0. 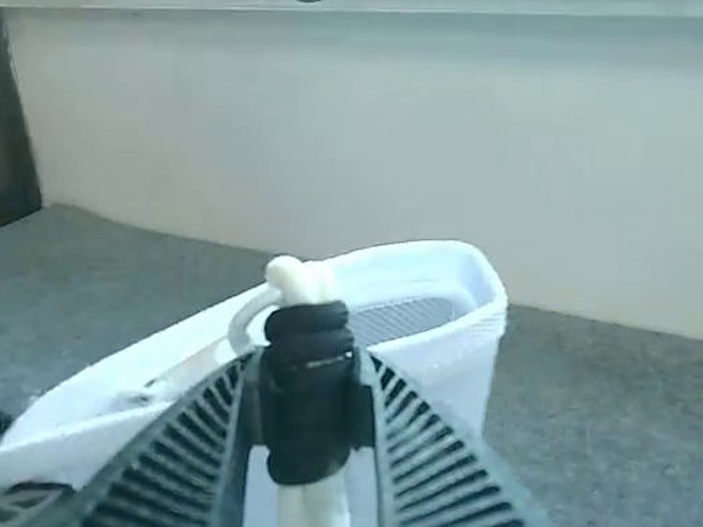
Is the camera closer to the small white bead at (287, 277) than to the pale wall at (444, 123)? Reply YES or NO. YES.
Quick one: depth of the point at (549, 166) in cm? Maybe 48.3 centimeters.
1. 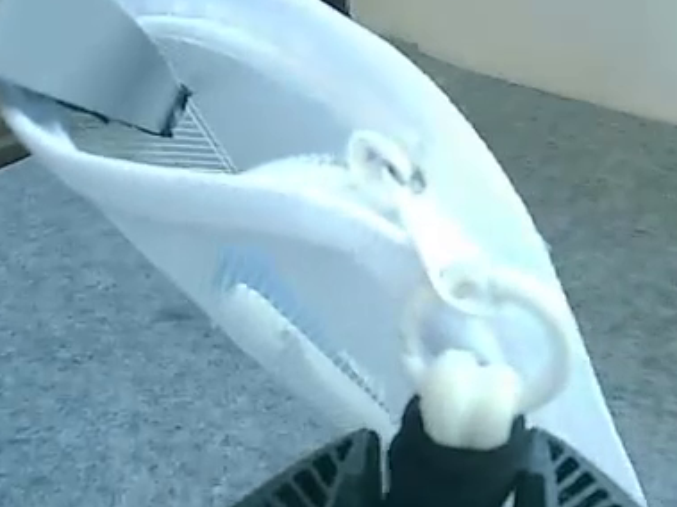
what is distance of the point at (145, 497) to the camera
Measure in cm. Roughly 32.0 centimeters.
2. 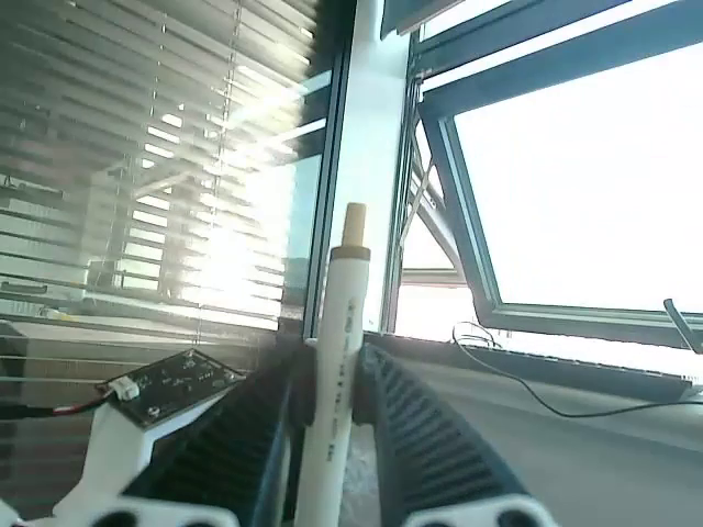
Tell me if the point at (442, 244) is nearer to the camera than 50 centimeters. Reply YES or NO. NO.
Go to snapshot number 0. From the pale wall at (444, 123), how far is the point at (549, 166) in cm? 9.1 centimeters or so.
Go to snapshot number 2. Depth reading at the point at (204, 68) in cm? It's roughly 72.3 centimeters from the lens.
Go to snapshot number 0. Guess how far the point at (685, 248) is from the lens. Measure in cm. Estimated at 46.7 centimeters.
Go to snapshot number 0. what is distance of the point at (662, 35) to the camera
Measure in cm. The point at (662, 35) sits about 41.0 centimeters away.
